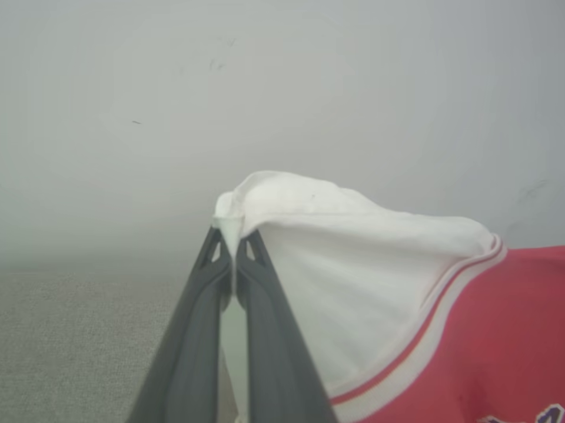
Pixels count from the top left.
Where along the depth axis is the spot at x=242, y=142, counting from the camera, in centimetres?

Roughly 43.8 centimetres from the viewpoint.

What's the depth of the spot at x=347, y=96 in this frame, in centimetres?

The spot at x=347, y=96 sits about 44.0 centimetres away.

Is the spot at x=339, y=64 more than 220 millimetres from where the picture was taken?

yes

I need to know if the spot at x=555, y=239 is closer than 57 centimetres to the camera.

no

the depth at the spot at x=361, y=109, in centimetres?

Approximately 45.4 centimetres.

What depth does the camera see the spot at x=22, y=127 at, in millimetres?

Roughly 354 millimetres from the viewpoint.

